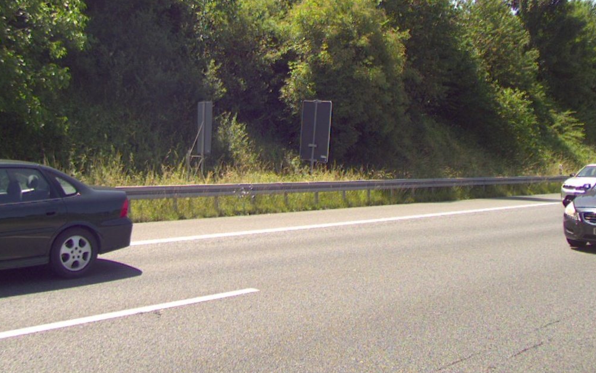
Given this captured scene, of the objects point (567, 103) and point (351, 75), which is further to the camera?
point (567, 103)

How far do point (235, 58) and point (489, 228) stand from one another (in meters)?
14.7

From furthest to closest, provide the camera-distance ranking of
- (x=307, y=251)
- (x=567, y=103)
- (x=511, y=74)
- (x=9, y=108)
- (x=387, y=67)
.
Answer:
(x=567, y=103) → (x=511, y=74) → (x=387, y=67) → (x=9, y=108) → (x=307, y=251)

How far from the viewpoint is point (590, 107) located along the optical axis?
54.6 metres

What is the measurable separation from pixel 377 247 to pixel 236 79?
15461 millimetres

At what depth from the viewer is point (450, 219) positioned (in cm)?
1523

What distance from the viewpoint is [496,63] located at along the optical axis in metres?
42.7

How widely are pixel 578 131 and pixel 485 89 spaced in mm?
13693

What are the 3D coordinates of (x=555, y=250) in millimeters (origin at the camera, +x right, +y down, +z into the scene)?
(4127, 982, 10199)

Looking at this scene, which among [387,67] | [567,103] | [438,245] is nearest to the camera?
[438,245]

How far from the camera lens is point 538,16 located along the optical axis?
51462 millimetres

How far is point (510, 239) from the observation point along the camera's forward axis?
11629 millimetres

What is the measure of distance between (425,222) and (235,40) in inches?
568

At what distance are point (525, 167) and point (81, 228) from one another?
3164 cm

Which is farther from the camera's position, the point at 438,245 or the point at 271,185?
the point at 271,185

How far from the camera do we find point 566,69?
2230 inches

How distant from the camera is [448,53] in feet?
122

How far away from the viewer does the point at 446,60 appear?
3200 cm

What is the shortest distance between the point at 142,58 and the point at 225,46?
16.1 ft

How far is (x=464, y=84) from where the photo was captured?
36.4 meters

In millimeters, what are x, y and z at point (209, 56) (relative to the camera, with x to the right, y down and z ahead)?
(-3608, -5063, 23347)

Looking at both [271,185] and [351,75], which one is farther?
[351,75]

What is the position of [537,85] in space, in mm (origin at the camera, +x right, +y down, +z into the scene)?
(17258, -7137, 45065)
